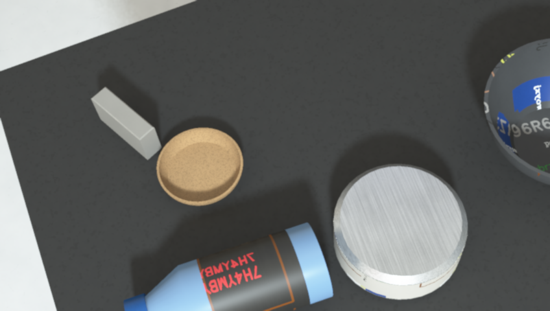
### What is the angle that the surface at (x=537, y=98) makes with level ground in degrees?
51

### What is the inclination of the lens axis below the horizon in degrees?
60

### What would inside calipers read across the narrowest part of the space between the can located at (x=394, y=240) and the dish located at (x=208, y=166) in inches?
2.8

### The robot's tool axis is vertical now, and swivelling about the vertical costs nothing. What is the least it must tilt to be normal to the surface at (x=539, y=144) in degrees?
0

